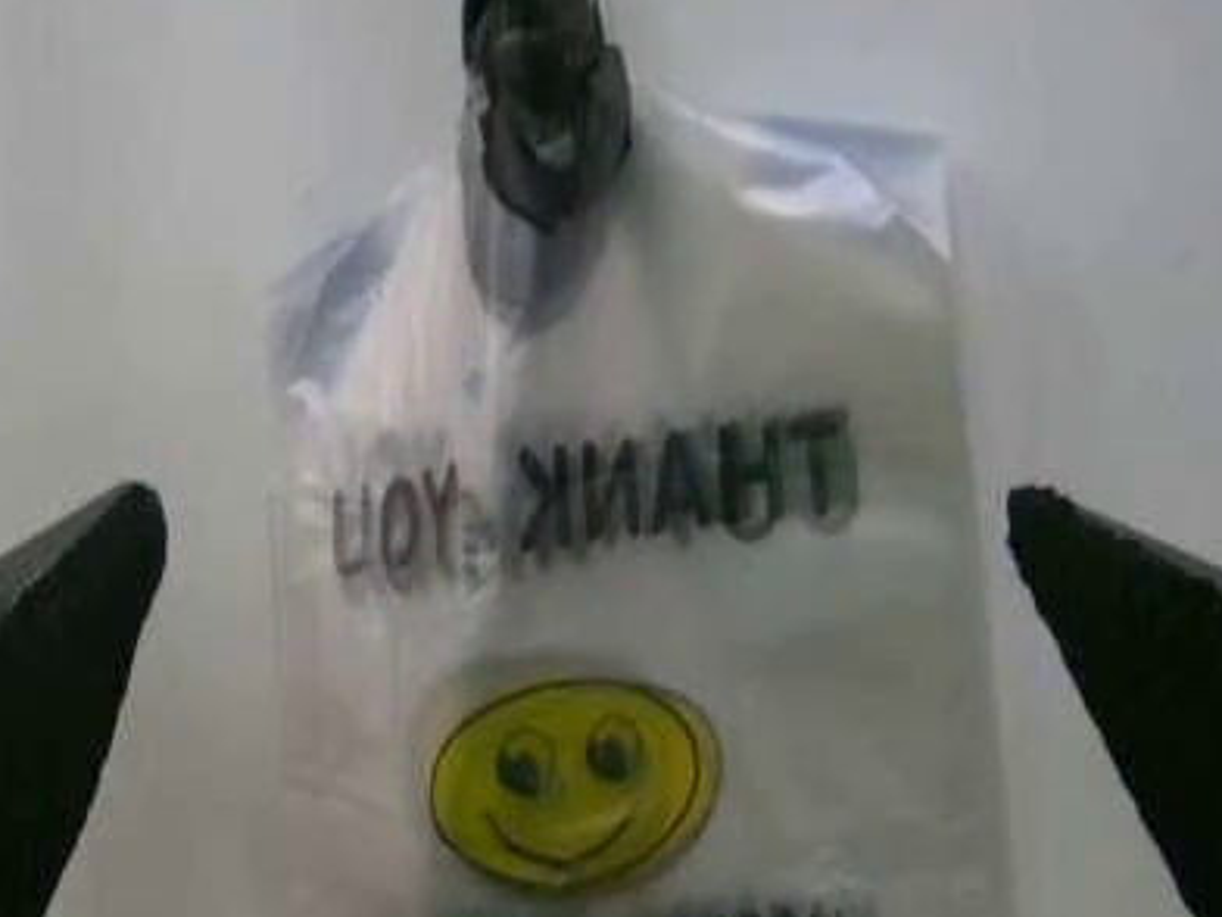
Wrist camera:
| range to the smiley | 38 centimeters |
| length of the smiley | 11 centimeters |
